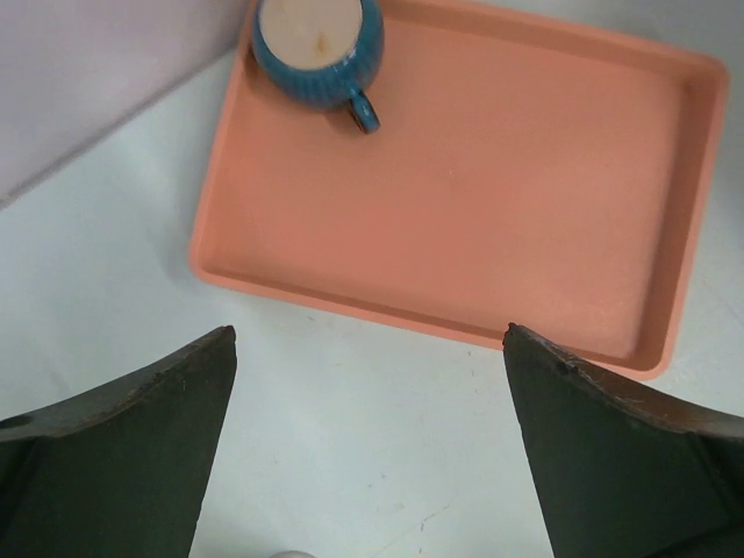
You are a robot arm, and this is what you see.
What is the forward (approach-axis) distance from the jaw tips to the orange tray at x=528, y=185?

Around 0.179 m

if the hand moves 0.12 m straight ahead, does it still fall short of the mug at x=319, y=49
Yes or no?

Yes

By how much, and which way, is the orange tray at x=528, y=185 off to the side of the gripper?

Right 0.116 m

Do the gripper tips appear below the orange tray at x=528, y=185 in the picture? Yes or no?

Yes

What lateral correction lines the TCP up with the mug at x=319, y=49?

Left 0.029 m

